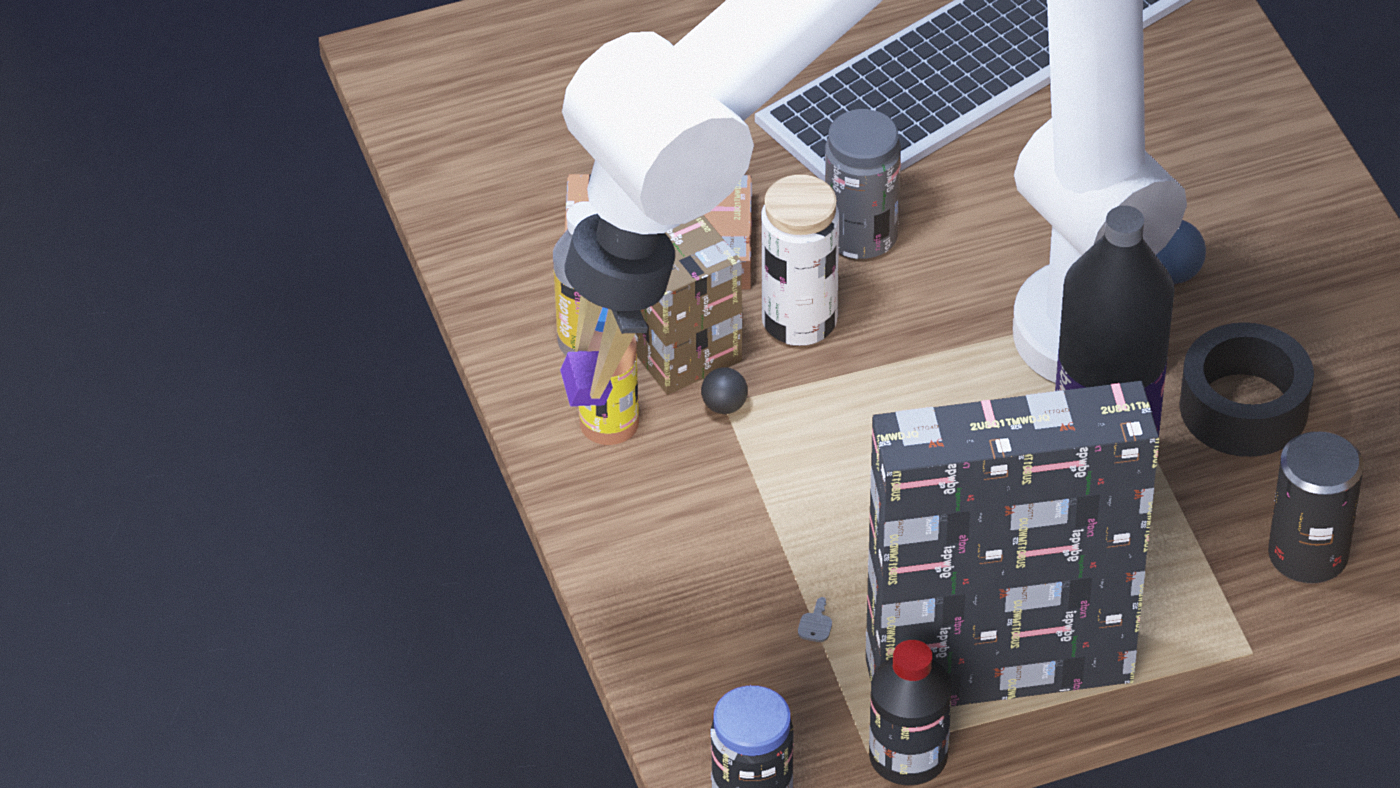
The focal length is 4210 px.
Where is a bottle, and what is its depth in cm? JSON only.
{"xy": [910, 716], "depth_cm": 323.9}
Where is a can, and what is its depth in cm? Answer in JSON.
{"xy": [1315, 507], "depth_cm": 335.9}
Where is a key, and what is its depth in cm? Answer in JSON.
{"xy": [815, 623], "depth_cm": 340.9}
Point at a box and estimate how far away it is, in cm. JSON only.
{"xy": [695, 310], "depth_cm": 352.2}
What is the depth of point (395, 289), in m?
4.72
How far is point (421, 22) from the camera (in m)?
3.89
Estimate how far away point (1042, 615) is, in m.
3.28
